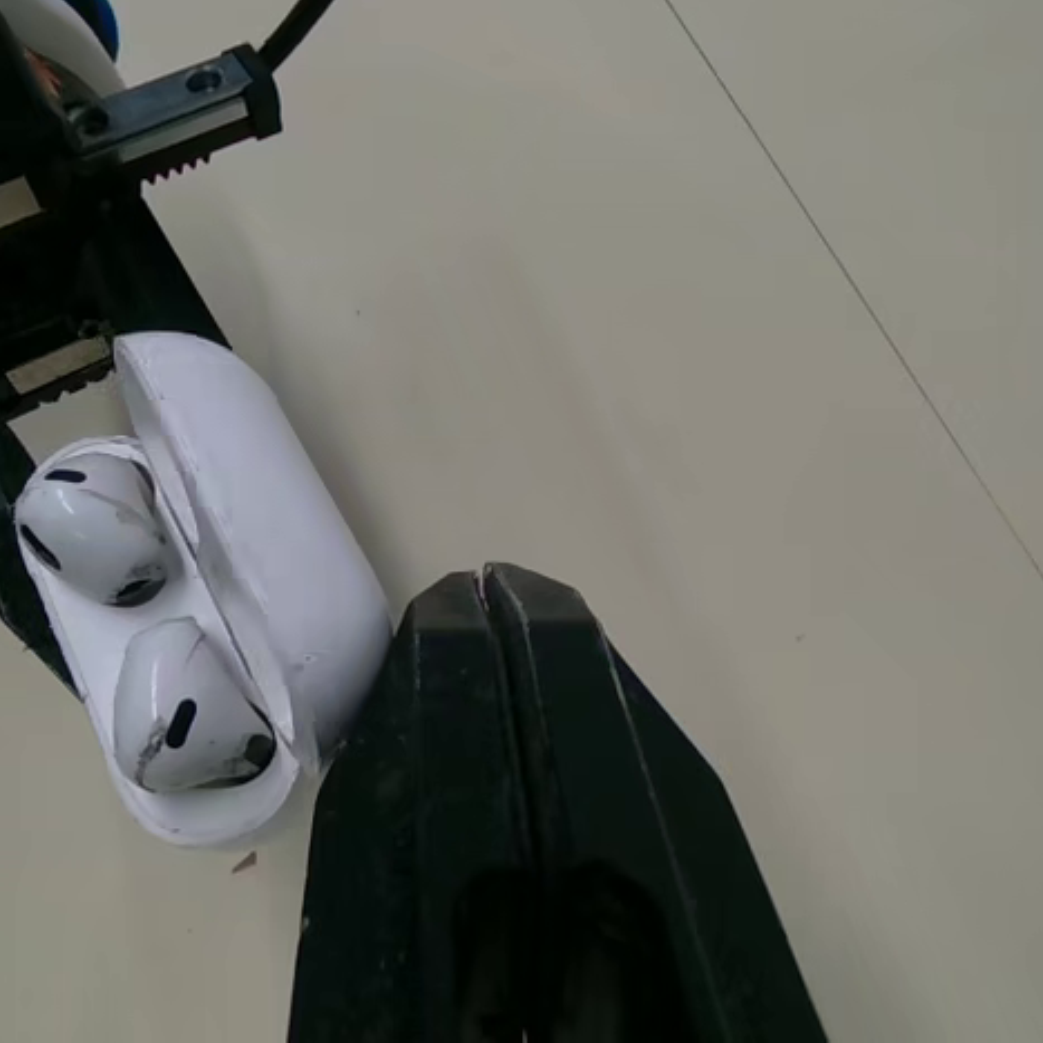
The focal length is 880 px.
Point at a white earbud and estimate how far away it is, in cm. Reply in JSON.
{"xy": [190, 731], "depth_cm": 8.6}
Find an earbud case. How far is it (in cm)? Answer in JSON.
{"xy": [280, 586], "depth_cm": 8.1}
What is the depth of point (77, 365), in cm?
15.2
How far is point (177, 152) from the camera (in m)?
0.139
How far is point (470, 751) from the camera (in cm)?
6.5
